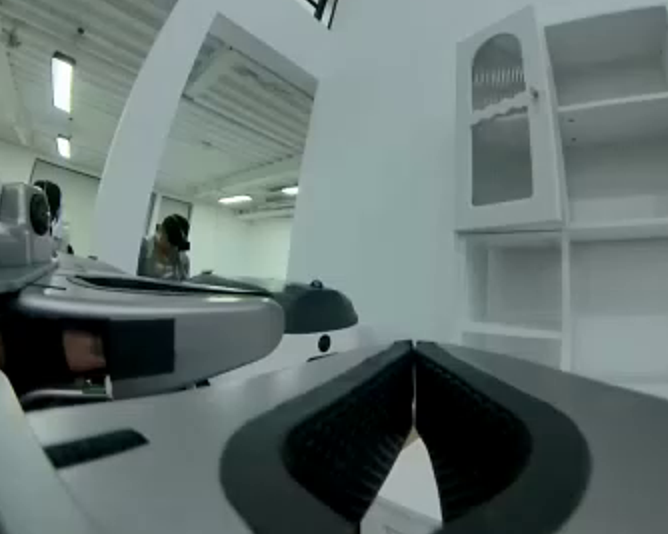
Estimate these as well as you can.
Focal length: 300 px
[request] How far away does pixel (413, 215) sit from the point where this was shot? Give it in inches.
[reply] Maybe 47.1 inches.
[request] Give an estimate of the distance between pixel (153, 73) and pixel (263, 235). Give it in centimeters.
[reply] Somewhere around 576.8 centimeters.
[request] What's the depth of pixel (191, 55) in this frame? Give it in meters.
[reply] 1.302 meters or so.
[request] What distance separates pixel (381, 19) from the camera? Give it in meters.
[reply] It's roughly 1.494 meters from the lens.
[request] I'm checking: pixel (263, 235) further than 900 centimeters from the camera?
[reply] Nope.
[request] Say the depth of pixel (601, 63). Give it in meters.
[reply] It's 0.600 meters away.
